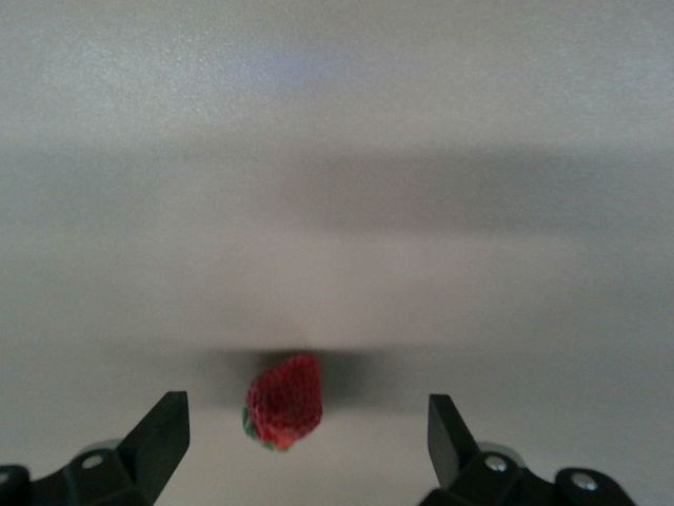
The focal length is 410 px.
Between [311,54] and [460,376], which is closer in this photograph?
[311,54]

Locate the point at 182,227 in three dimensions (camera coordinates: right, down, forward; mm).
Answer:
(-62, -11, 160)

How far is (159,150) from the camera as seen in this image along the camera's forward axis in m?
0.152

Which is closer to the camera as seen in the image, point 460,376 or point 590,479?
point 590,479

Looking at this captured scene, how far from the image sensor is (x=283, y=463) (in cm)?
19.4

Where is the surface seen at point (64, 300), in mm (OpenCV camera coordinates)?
(-117, 20, 171)

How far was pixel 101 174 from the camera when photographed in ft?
0.508

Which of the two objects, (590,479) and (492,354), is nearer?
(590,479)

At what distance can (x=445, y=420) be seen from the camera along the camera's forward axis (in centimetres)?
12.7

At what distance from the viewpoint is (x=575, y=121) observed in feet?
0.478

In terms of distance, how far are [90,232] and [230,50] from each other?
0.296 feet

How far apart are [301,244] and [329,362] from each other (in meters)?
0.054

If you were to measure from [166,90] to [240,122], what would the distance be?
0.028 m

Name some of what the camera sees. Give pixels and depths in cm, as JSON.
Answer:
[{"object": "strawberry", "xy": [284, 403], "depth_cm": 15.7}]

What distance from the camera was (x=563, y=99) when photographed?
0.471 ft

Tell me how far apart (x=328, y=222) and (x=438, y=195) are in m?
0.043

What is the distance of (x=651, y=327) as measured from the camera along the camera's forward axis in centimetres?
16.9

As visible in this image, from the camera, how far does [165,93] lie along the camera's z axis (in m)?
0.146
